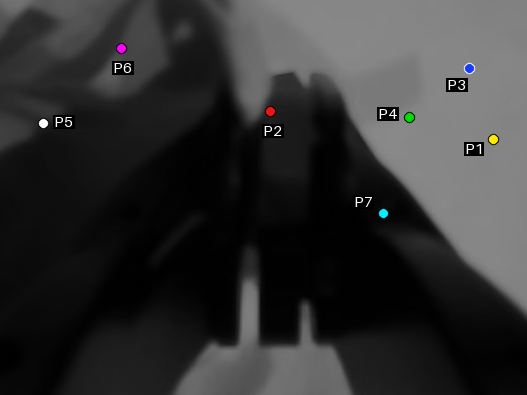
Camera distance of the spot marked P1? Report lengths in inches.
7.7 inches
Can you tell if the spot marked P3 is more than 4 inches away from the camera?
Yes
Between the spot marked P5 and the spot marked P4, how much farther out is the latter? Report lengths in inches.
2.4 inches
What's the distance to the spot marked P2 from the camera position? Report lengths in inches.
4.1 inches
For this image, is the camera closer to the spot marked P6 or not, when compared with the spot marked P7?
No
